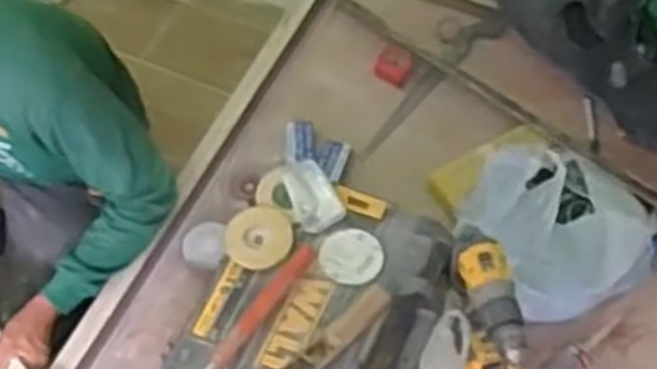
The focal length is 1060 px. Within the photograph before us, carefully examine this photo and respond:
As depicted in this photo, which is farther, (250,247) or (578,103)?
(578,103)

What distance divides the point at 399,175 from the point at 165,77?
0.840 m

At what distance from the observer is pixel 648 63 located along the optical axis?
5.115 ft

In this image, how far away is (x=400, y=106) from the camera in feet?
6.111

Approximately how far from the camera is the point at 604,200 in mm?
1658

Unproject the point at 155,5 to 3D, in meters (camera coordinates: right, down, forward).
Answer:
(-0.427, -0.441, 2.596)

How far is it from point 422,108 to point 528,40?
0.226m

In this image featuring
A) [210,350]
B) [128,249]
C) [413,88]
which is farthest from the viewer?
[413,88]

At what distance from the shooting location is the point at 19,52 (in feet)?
4.812

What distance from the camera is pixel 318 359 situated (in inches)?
57.89

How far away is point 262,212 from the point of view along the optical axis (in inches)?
63.59

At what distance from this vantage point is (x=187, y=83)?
240.0cm

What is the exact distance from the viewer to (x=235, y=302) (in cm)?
155.6

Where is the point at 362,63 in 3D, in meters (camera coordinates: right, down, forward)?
(0.062, -0.219, 1.921)

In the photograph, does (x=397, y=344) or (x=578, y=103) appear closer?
(x=397, y=344)

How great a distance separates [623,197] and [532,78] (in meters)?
0.311

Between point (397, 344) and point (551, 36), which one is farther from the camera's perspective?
point (551, 36)

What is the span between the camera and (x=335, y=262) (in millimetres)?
1587

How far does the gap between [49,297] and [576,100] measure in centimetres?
95.0

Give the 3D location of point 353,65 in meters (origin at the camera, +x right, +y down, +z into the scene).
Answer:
(0.045, -0.217, 1.921)

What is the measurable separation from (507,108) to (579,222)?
0.297m

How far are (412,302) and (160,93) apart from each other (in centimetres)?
101.3

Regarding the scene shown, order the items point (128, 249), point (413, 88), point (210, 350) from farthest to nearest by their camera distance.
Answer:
point (413, 88) → point (128, 249) → point (210, 350)
